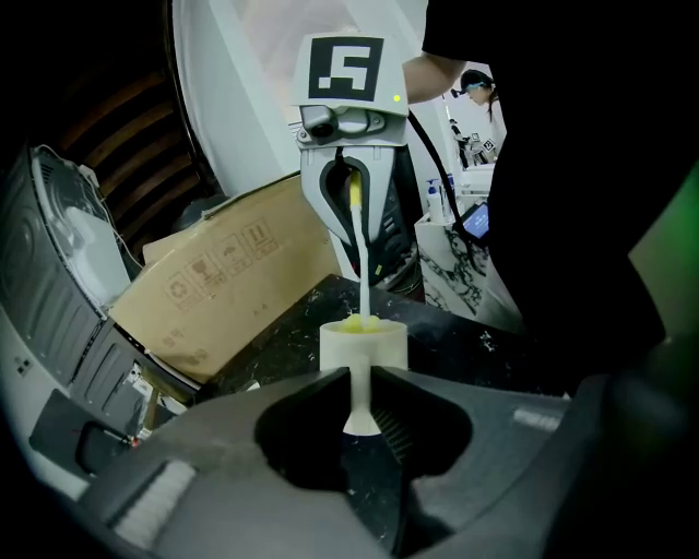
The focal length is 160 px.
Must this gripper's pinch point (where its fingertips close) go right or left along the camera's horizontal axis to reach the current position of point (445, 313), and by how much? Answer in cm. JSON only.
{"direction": "right", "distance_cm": 13.1}

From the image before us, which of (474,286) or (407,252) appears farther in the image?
(407,252)

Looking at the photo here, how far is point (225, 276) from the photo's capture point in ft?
0.88

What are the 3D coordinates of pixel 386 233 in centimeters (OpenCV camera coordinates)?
(20.4, -31.7, 99.6)

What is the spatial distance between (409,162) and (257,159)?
966 millimetres

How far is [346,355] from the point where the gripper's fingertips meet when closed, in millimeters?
17

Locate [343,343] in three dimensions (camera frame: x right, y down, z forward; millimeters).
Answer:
(-8, 46, 123)

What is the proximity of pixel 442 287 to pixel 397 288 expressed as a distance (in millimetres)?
422

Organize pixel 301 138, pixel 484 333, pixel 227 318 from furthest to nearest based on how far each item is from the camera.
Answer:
pixel 227 318 → pixel 484 333 → pixel 301 138

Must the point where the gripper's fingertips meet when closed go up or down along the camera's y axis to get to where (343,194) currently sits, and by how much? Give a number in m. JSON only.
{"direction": "up", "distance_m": 0.154}

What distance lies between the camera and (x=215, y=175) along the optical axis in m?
1.31

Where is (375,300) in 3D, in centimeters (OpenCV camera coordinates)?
(4.1, 3.3, 31.2)

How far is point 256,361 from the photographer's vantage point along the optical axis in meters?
0.29

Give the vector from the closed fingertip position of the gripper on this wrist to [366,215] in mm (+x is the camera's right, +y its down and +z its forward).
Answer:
(5, -123, 50)

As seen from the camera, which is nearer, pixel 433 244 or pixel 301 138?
pixel 301 138

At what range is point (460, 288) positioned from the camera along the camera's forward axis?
664 mm

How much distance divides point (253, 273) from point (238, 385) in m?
0.23

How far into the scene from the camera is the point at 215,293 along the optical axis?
0.872 ft

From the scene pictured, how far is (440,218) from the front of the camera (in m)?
0.60

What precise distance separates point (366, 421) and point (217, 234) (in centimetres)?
33.8

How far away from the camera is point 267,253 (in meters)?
0.31

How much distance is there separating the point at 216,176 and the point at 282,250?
1.97 metres

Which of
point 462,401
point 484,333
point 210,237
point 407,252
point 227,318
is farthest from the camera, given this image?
point 407,252

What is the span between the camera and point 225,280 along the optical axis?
27.1 cm

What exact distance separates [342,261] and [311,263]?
0.31 m

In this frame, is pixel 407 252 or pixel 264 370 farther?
pixel 407 252

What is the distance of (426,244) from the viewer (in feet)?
2.17
